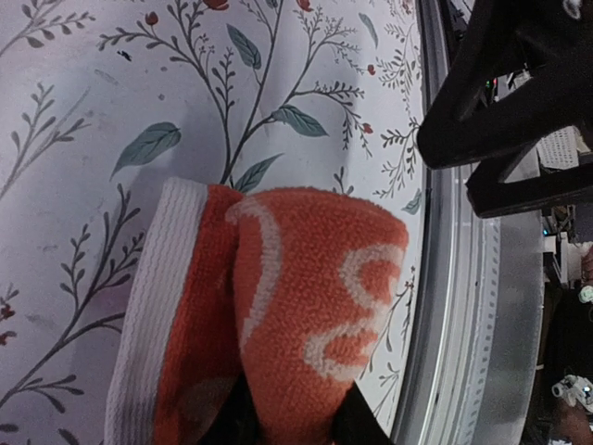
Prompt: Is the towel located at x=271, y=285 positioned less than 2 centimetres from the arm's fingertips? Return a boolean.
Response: false

